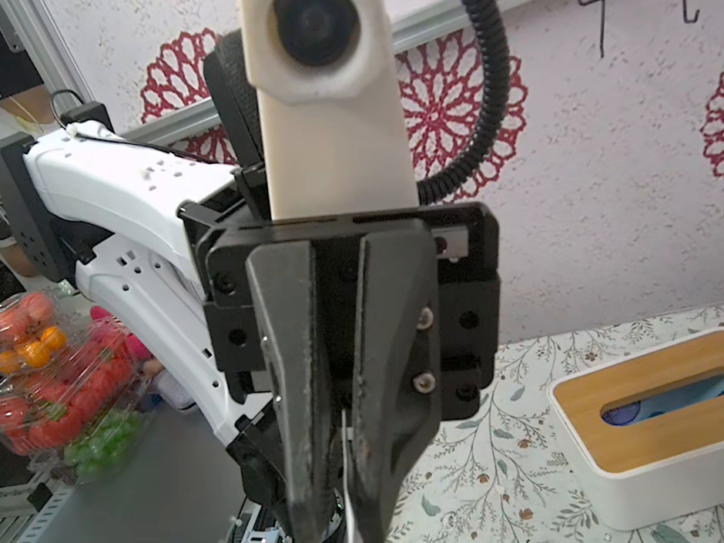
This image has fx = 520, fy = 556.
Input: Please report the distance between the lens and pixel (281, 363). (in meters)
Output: 0.131 m
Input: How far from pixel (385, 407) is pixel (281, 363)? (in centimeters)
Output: 3.0 cm
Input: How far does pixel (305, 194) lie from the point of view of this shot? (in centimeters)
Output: 17.4 cm
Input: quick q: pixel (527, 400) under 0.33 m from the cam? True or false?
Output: False
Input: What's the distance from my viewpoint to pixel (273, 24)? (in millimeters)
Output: 126 mm
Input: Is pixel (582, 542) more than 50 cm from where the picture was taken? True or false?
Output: False
